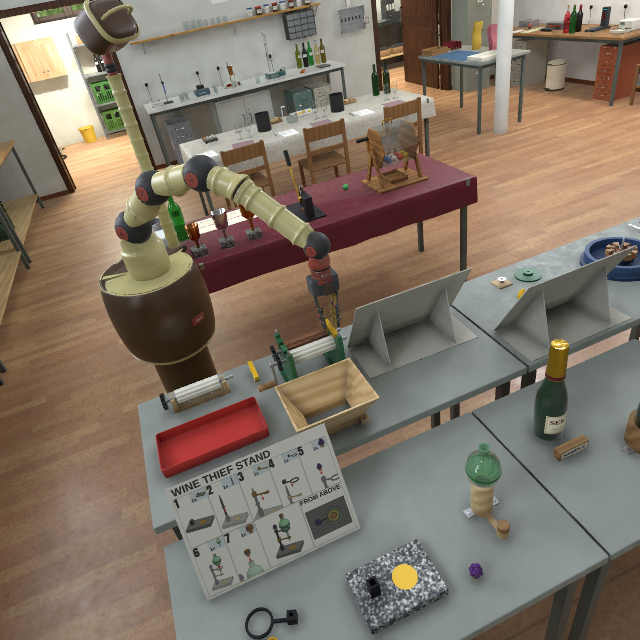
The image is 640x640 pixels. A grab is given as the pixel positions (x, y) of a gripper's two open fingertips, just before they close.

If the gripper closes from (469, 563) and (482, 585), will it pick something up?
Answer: Yes

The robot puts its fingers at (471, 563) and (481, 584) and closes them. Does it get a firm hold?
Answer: Yes

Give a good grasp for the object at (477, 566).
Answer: [[465, 571], [487, 575]]

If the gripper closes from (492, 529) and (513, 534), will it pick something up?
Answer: Yes

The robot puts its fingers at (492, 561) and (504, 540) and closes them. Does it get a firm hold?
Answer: No

